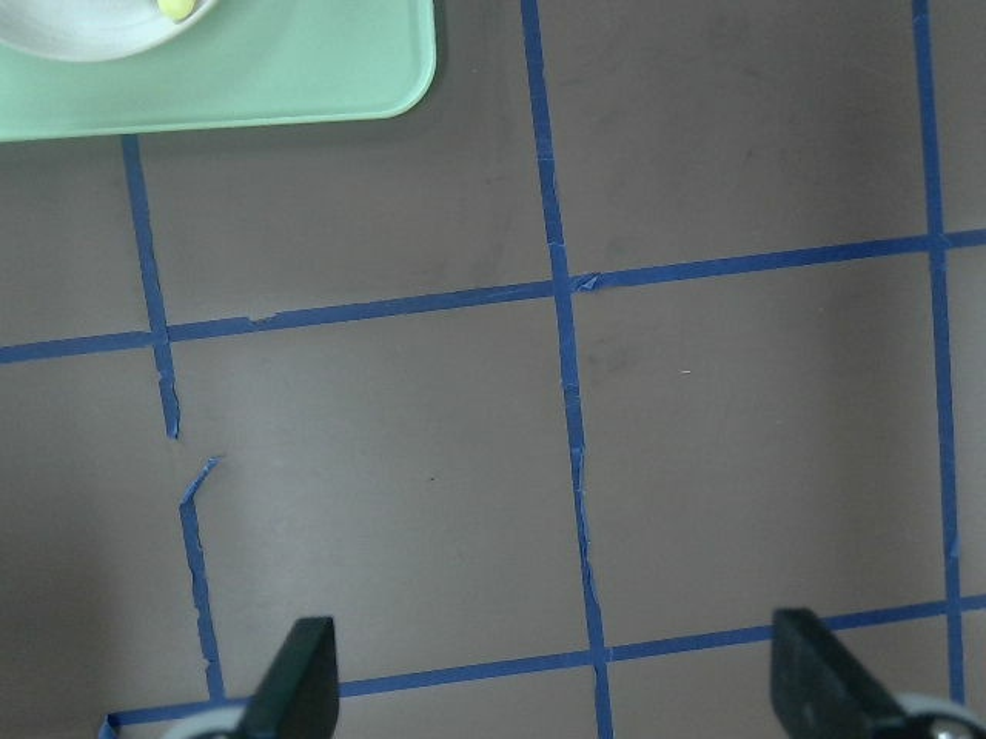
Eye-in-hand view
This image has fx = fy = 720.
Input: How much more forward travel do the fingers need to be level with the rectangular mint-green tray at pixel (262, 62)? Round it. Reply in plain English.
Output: Looking down the gripper's axis, the fingertips are behind the rectangular mint-green tray at pixel (262, 62) by 0.28 metres.
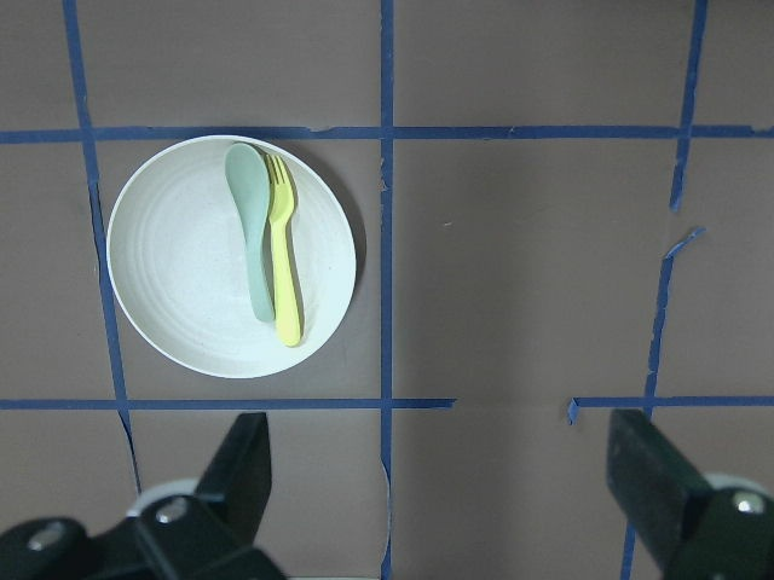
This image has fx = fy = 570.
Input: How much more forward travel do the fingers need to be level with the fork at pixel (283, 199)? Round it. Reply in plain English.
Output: Looking down the gripper's axis, the fingertips are behind the fork at pixel (283, 199) by 0.30 metres.
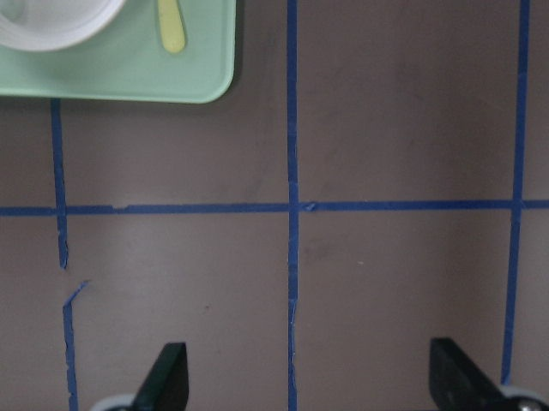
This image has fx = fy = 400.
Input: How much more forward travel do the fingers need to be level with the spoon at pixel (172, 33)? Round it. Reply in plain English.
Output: Looking down the gripper's axis, the fingertips are behind the spoon at pixel (172, 33) by 0.26 metres.
